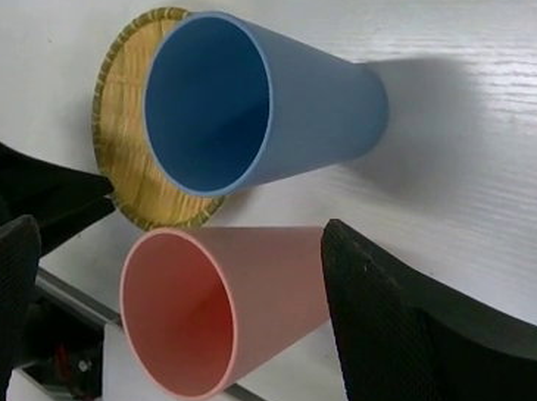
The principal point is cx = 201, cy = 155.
With x right, y down, z forward as the camera axes, give the position of the blue cup relative to the gripper's fingertips in cm. Answer: [3.3, -4.7, 18.5]
